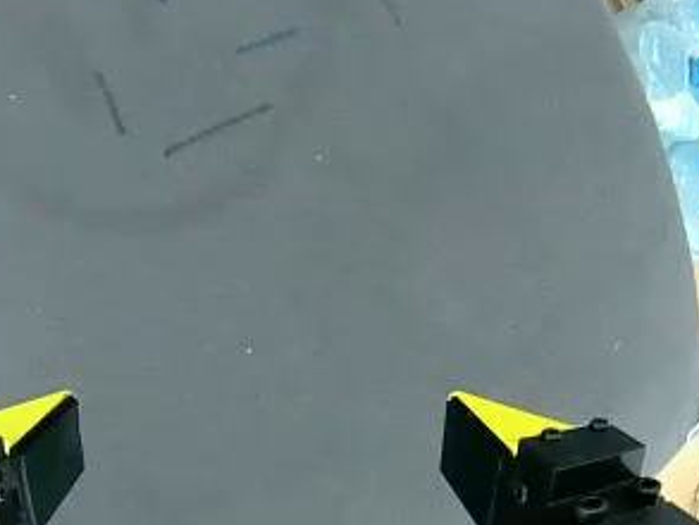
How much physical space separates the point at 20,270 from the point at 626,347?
14.83 inches

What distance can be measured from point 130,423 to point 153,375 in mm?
30

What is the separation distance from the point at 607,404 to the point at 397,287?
0.188 metres

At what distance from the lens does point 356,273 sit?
25.9cm

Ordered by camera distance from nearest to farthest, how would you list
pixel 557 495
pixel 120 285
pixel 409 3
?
1. pixel 557 495
2. pixel 120 285
3. pixel 409 3

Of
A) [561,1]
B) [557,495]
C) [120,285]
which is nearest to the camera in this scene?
[557,495]

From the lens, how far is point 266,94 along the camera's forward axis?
0.241 meters

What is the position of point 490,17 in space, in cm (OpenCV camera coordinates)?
(9.0, -14.6, 27.3)

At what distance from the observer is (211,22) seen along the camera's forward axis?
23.1 centimetres

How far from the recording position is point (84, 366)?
22.4 cm

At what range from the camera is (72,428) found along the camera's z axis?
9.7 cm

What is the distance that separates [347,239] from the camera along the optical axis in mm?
256

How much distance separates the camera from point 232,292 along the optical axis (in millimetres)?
242

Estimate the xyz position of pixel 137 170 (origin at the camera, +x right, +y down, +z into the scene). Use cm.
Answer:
(-10.2, -4.4, 22.6)

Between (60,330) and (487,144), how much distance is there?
0.250 metres

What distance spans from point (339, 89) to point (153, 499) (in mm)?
241

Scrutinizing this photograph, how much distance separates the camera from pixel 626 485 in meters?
0.073

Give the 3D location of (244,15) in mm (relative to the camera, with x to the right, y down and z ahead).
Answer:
(-52, -128, 235)

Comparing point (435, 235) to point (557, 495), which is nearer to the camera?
point (557, 495)

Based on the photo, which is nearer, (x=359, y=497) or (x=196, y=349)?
(x=196, y=349)

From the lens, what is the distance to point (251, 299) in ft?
0.804

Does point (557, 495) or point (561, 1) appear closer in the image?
point (557, 495)

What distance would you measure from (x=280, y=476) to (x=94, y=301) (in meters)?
0.134
